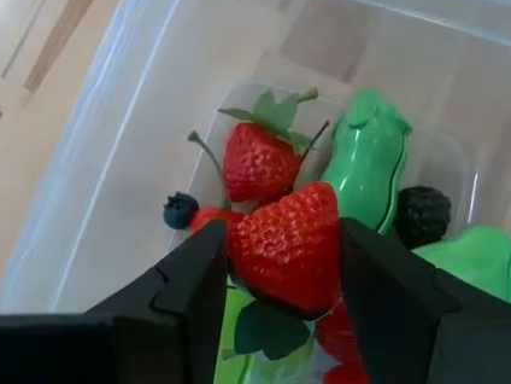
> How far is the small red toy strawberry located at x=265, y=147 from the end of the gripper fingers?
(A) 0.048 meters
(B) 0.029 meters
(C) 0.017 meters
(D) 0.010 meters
A
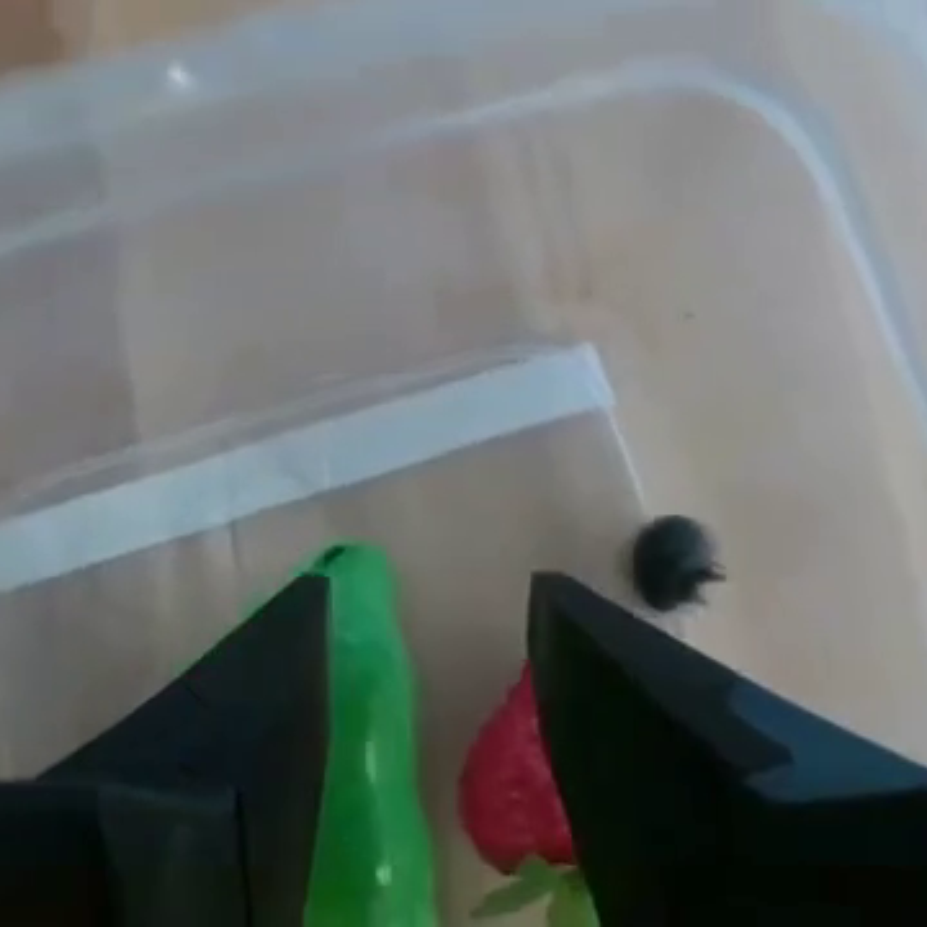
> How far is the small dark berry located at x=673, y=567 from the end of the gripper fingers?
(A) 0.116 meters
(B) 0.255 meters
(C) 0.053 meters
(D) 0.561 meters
C
